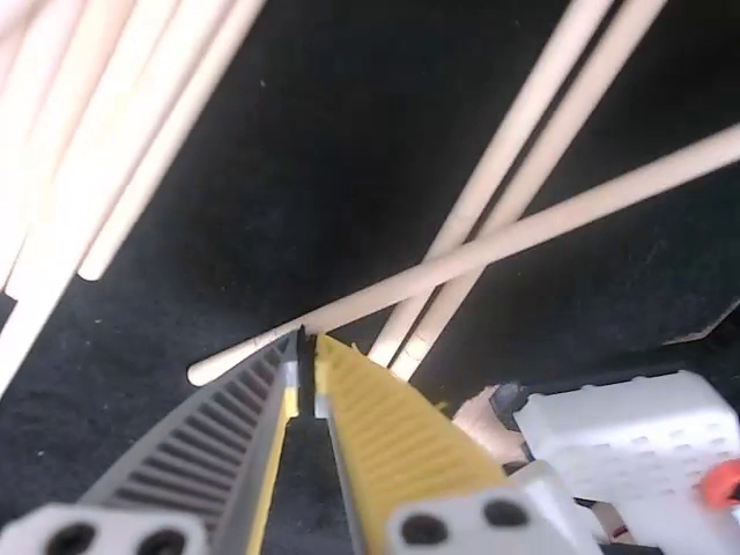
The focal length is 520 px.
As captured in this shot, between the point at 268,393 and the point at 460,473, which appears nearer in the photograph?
the point at 460,473

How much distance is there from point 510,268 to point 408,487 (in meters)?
0.07

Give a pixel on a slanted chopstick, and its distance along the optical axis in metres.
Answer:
[486,243], 0.120 metres

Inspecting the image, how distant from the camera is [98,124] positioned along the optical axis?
9.9 cm

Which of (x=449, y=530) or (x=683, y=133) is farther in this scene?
(x=683, y=133)

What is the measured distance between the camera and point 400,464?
0.293 ft

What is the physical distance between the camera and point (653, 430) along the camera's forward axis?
14.3 centimetres

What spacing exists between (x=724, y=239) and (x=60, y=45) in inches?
6.02

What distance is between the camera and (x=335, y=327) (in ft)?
0.43

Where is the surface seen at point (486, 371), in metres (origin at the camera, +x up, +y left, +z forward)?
(-0.028, -0.036, 0.148)

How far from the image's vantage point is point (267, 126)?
4.08 inches

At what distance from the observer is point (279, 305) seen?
4.97 inches

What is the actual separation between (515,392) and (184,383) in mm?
93

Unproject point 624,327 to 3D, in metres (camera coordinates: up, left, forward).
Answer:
(-0.016, -0.073, 0.145)

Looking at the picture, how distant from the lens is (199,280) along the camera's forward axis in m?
0.12

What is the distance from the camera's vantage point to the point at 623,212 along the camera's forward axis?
0.12m

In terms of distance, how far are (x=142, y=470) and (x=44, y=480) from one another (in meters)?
0.09

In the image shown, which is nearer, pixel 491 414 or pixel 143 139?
pixel 143 139
